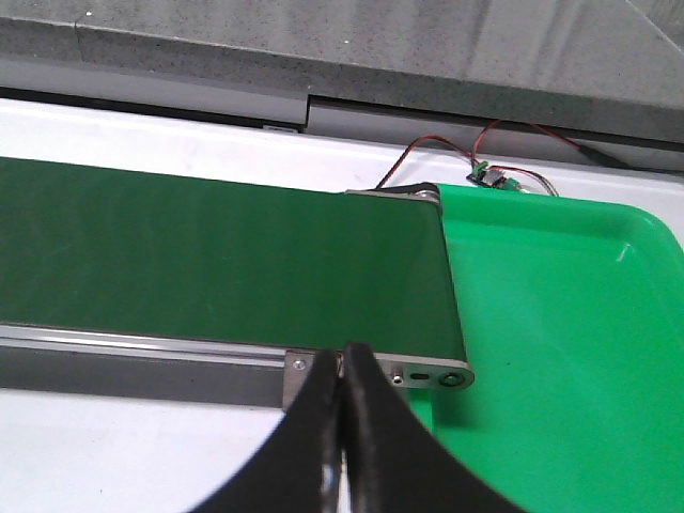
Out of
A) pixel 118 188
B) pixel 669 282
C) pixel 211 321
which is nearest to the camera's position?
pixel 211 321

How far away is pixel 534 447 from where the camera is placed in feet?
1.14

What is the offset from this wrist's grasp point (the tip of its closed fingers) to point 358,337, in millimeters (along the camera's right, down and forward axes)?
(9, 24, 201)

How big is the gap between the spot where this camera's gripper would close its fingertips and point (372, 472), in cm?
4.8

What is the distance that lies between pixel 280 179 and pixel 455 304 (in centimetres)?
24.6

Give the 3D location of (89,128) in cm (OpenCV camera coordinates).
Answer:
(-25.4, -11.7, 54.0)

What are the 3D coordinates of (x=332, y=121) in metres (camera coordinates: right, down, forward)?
(-0.006, -0.135, 0.578)

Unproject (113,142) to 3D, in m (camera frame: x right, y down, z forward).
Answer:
(-0.225, -0.101, 0.530)

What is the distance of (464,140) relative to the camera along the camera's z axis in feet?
1.93

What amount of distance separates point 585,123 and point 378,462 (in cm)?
56.1

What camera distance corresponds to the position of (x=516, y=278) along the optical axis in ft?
1.51

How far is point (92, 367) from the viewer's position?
0.32 metres

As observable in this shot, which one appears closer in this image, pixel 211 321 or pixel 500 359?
pixel 211 321

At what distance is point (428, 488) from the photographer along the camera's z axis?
64mm

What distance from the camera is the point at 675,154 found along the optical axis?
0.59m

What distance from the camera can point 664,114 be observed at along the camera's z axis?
0.54 metres

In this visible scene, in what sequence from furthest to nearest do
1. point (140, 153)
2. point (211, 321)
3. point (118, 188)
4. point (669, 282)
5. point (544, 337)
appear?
1. point (140, 153)
2. point (669, 282)
3. point (544, 337)
4. point (118, 188)
5. point (211, 321)

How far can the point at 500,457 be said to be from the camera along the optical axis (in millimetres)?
340

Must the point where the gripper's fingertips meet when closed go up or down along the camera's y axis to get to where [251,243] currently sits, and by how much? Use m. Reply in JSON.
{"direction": "up", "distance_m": 0.033}

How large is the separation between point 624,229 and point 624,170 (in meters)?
0.14

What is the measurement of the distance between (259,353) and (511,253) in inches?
10.86

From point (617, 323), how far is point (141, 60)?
49.4cm

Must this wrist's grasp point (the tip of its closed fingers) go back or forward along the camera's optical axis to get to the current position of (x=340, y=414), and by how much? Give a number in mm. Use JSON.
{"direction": "back", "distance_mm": 30}

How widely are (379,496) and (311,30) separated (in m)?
0.56

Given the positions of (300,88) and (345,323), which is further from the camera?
(300,88)

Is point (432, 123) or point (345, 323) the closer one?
point (345, 323)

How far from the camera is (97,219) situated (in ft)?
1.17
